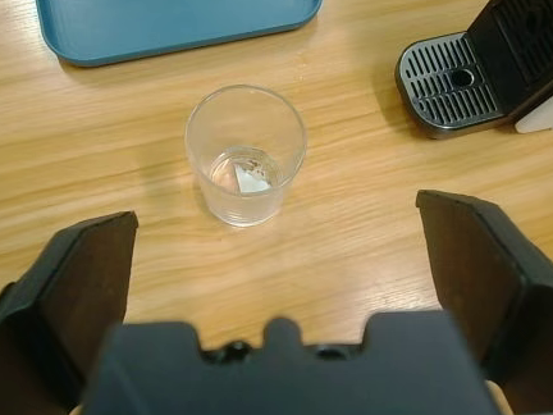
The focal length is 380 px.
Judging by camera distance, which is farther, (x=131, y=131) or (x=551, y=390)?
(x=131, y=131)

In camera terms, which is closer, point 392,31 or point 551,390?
point 551,390

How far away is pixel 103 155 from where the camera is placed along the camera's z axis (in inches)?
11.86

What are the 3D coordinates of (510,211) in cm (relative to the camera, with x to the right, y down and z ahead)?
(19.9, 0.4, 32.7)

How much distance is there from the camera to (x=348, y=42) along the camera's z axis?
1.178 ft

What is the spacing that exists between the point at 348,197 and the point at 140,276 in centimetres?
17.5

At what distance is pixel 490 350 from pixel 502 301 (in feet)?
0.041

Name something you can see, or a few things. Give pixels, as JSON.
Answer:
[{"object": "clear glass", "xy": [246, 155]}]

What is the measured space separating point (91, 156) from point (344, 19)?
0.254 meters

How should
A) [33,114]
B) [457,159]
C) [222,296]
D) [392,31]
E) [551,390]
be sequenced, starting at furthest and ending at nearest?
[392,31]
[457,159]
[33,114]
[222,296]
[551,390]

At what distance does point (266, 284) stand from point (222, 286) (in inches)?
1.34

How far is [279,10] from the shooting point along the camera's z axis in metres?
0.357

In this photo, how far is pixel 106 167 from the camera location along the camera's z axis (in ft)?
0.980

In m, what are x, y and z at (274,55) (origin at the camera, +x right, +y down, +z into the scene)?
(-0.002, -0.132, 0.346)

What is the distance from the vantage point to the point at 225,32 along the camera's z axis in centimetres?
34.4

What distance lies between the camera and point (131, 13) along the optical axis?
1.115 ft

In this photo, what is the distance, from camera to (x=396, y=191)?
32.1 cm

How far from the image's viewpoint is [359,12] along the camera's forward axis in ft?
1.215
